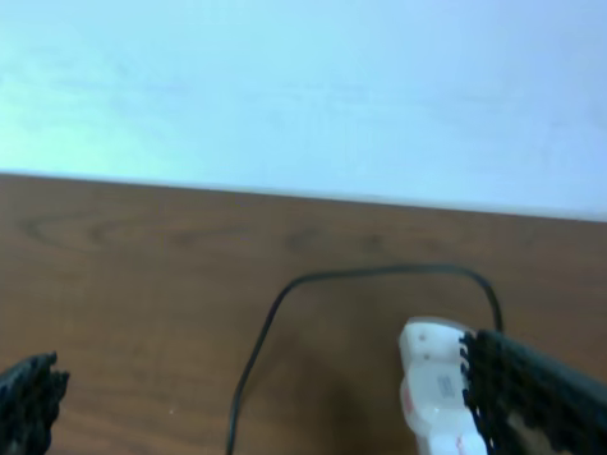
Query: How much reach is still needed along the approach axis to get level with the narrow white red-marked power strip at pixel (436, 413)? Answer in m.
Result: 0.141
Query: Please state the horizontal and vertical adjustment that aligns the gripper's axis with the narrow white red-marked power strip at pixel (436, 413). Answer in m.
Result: right 0.134, down 0.170
